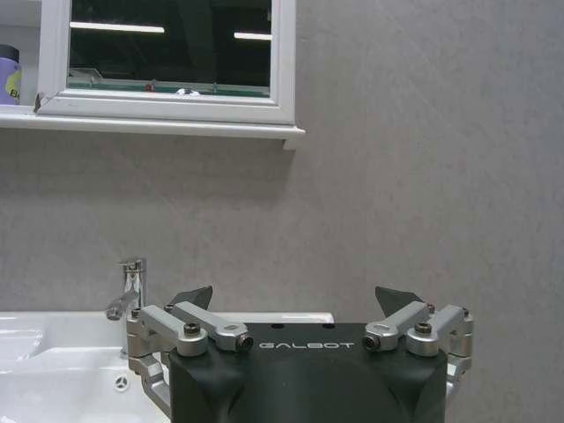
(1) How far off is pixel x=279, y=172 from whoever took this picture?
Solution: 76 cm
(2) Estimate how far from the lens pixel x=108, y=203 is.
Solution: 73 cm
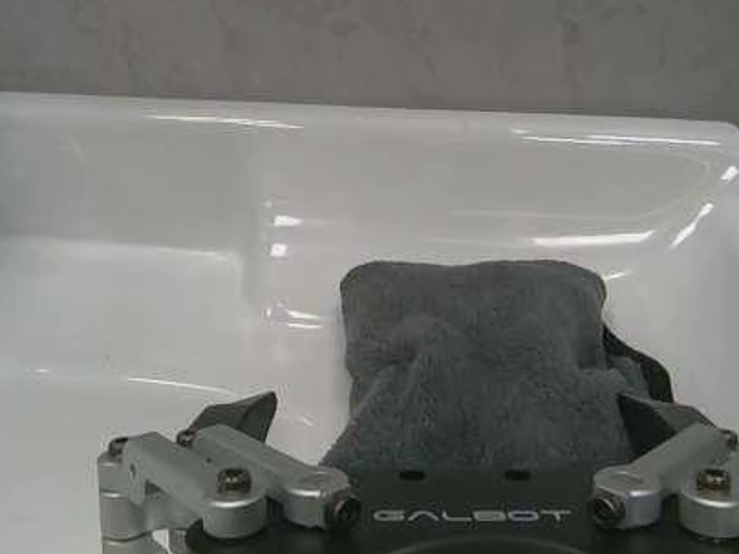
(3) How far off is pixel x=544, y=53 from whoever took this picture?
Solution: 30 cm
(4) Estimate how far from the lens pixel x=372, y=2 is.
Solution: 30 cm
